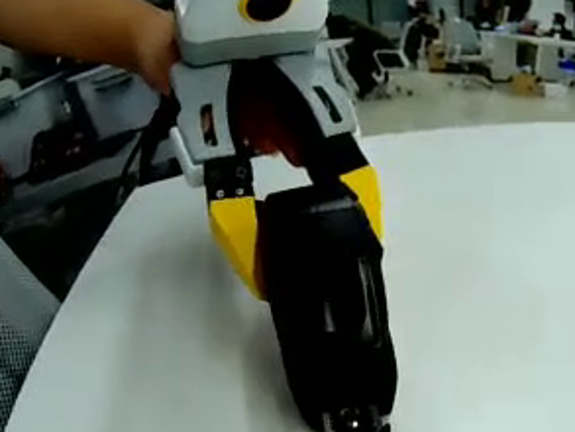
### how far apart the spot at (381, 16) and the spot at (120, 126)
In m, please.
4.83

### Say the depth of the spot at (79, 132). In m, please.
1.27

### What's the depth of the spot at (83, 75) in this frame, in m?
1.21

